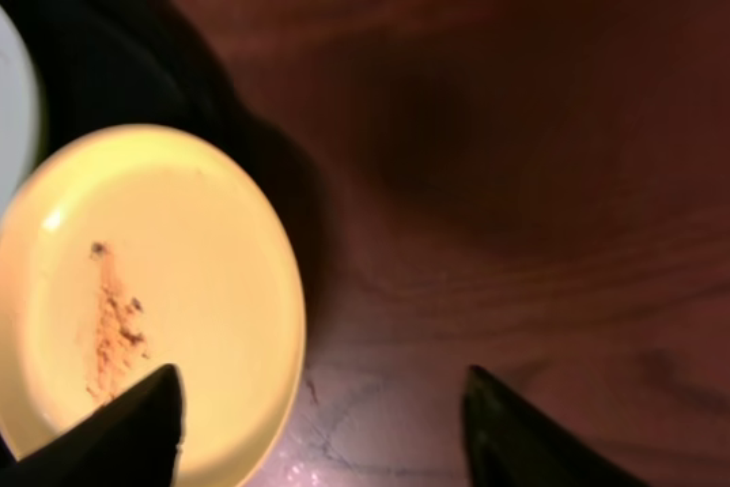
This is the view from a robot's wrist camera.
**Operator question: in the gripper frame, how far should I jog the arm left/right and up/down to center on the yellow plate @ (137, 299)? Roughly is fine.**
4 inches left and 2 inches down.

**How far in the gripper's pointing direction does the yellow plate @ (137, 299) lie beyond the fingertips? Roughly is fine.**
5 inches.

